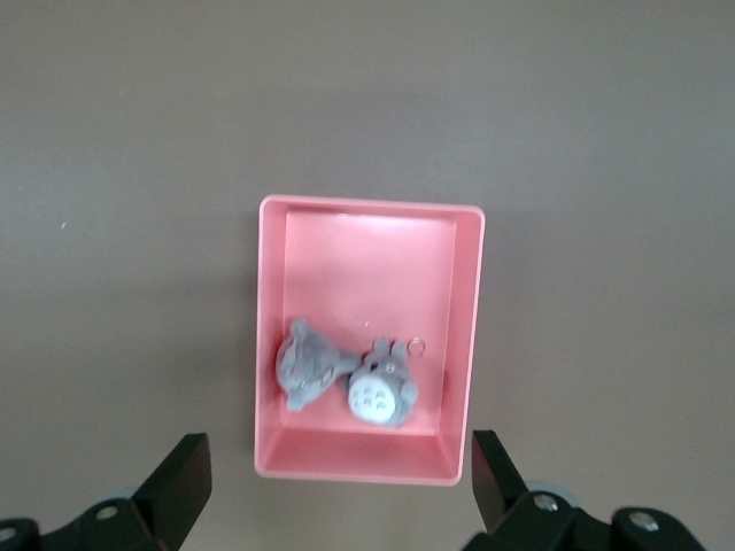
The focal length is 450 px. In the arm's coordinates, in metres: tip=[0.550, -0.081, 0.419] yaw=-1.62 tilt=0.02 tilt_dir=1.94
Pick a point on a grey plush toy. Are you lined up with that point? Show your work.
Grey plush toy: at (310, 362)
Going straight down, the gripper lands at: (364, 282)
Offset right in the image: about -0.063 m
Offset up in the image: about -0.084 m
Image right, in the arm's axes = (cos(yaw), sin(yaw)) = (cos(-1.62), sin(-1.62)) = (-0.049, -0.999)
Image up, in the arm's axes = (-sin(yaw), cos(yaw)) = (0.999, -0.049)
Move = offset right * image right + offset up * image up = -0.063 * (-0.049, -0.999) + (-0.084) * (0.999, -0.049) = (-0.081, 0.067) m
Goal = tip + move = (0.550, -0.081) + (-0.081, 0.067) = (0.469, -0.014) m
Length of the move = sqrt((-0.081)^2 + 0.067^2) = 0.105 m
Lined up (within 0.02 m)? 0.105 >= 0.02, so no
